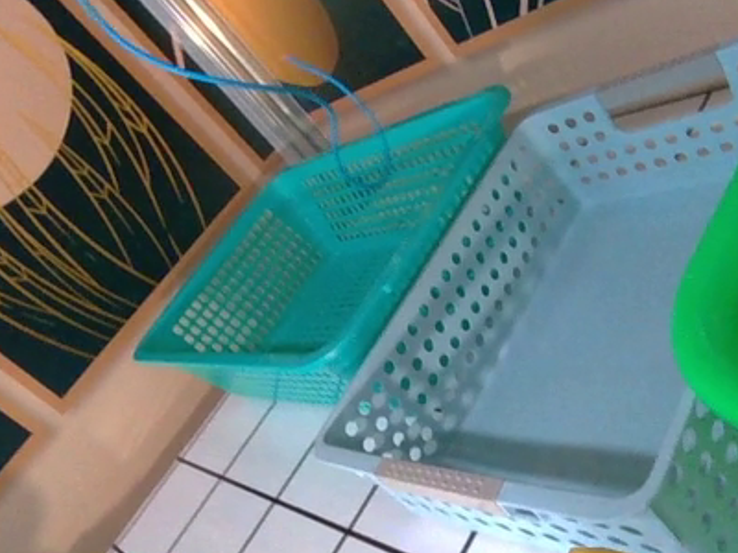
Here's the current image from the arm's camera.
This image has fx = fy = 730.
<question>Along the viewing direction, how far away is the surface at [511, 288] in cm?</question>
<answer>50.0</answer>
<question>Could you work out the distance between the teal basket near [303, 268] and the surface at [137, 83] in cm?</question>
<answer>26.7</answer>
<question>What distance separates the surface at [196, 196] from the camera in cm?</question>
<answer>82.3</answer>
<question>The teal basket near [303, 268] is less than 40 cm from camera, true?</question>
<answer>nope</answer>
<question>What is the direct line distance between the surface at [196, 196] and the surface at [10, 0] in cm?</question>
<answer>26.1</answer>
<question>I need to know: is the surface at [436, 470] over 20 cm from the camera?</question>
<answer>yep</answer>
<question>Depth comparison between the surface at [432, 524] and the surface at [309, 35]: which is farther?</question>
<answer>surface at [309, 35]</answer>
